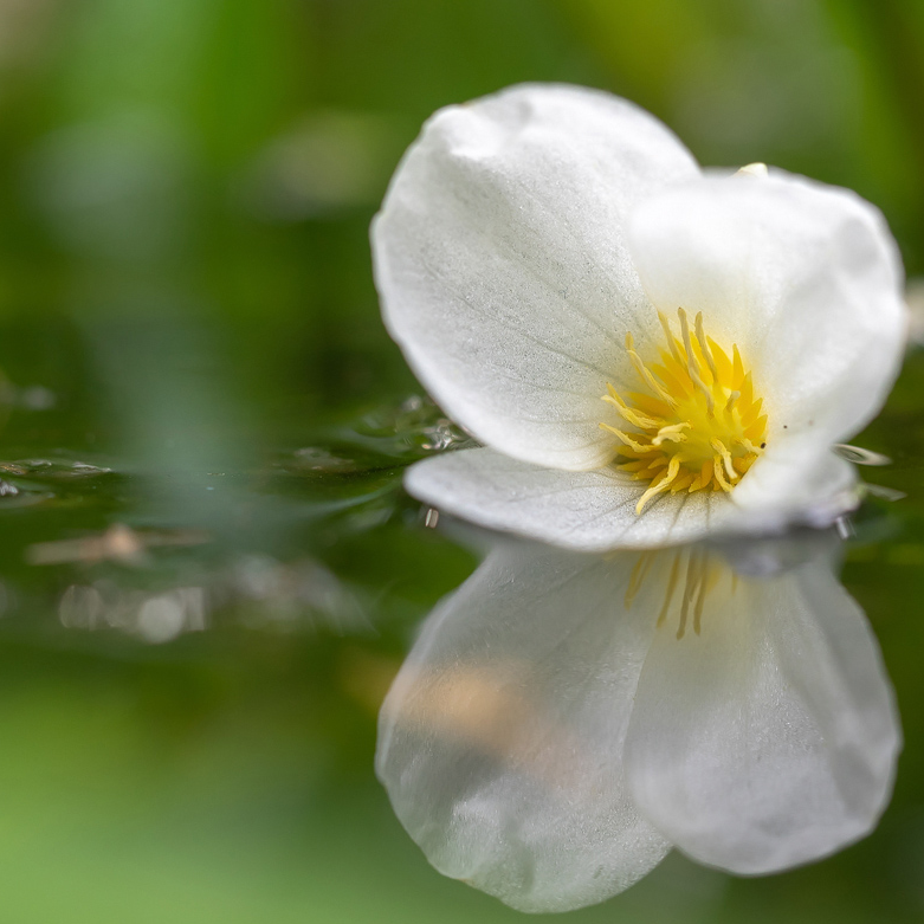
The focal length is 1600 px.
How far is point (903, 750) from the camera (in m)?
0.08
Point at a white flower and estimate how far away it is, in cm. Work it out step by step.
Location: (632, 323)
Endpoints: (376, 218), (866, 421)
Size in the image = √((866 − 376)² + (421 − 218)²) = 530 px
Physical size ≈ 3.5 cm
Depth = focal length × physical size / size in the image = 1600 × 3.5 / 530 = 10.6 cm
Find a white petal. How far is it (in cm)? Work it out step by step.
Location: (619, 497)
Endpoints: (406, 489), (857, 501)
Size in the image = √((857 − 406)² + (501 − 489)²) = 451 px
Physical size ≈ 2.8 cm
Depth = focal length × physical size / size in the image = 1600 × 2.8 / 451 = 9.9 cm
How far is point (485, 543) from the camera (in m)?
0.10
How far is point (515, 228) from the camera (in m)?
0.11
